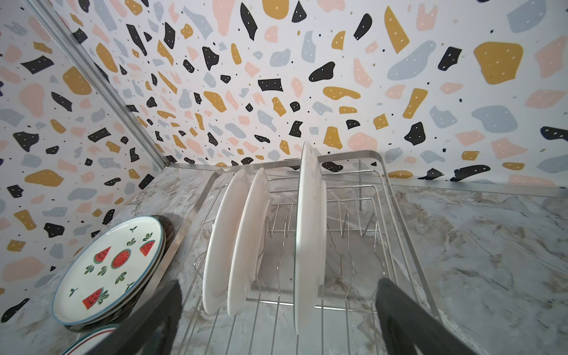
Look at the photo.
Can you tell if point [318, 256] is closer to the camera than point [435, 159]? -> Yes.
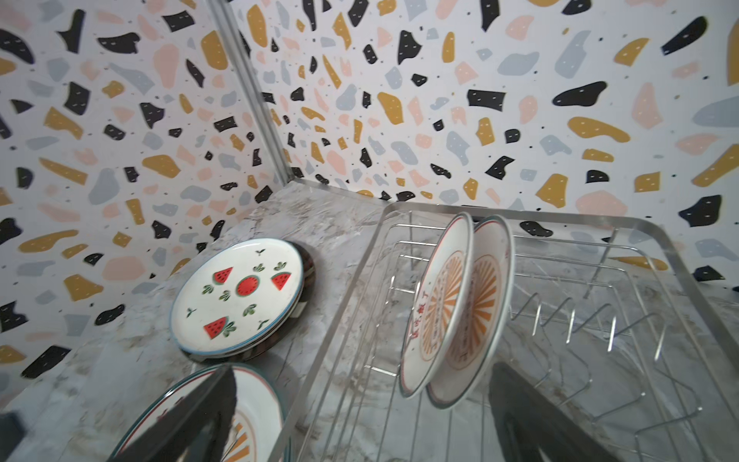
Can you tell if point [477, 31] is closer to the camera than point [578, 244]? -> Yes.
